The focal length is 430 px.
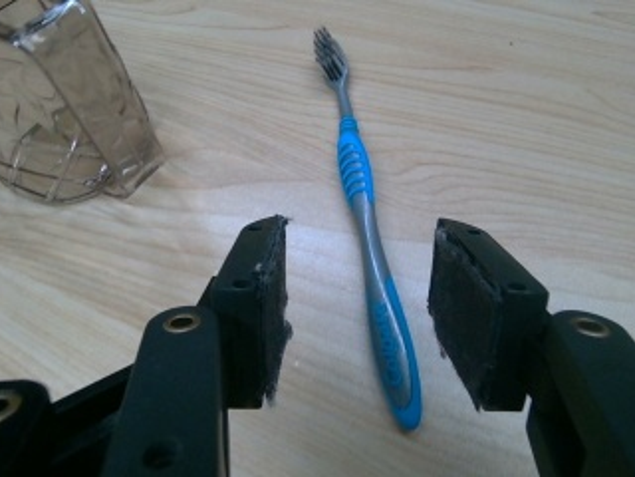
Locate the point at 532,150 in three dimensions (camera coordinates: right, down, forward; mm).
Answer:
(93, -38, 184)

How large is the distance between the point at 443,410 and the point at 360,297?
46 mm

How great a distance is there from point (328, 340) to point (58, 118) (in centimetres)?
12.0

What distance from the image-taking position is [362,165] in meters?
0.172

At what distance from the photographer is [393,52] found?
0.737 feet

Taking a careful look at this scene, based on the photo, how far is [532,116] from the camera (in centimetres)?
19.3

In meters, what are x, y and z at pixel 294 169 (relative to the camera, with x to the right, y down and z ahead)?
(-0.010, -0.030, 0.190)

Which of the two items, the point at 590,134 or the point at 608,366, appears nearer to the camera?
the point at 608,366

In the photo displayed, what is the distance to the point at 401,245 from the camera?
16.6cm

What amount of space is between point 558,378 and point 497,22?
0.224 meters

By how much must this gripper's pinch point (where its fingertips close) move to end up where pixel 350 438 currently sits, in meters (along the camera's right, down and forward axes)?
(0.000, 0.053, 0.021)

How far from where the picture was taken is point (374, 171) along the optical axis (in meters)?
0.185

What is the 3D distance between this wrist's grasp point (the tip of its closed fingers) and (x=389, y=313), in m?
0.036

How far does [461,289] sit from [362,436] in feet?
0.230

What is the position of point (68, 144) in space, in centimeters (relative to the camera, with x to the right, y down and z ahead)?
(-9.4, -3.6, 16.3)

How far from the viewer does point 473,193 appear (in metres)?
0.175

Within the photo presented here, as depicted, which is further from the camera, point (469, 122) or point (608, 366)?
point (469, 122)

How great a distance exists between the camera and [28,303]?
0.552ft

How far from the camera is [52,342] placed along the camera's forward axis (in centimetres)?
15.9

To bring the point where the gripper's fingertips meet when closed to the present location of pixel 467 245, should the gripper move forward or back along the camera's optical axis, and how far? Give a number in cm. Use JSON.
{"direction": "back", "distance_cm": 2.3}

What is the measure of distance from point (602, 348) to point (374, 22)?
223 mm

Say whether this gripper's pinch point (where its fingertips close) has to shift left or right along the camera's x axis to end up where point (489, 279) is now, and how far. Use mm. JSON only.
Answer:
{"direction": "right", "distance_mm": 20}

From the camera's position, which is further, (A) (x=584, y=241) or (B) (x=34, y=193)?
(B) (x=34, y=193)

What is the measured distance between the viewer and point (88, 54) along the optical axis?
0.123 meters

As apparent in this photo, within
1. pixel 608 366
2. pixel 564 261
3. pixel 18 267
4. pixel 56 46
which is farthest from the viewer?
pixel 18 267

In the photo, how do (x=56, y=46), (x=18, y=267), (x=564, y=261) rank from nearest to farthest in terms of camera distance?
(x=56, y=46) < (x=564, y=261) < (x=18, y=267)

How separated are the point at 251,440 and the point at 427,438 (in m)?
0.055
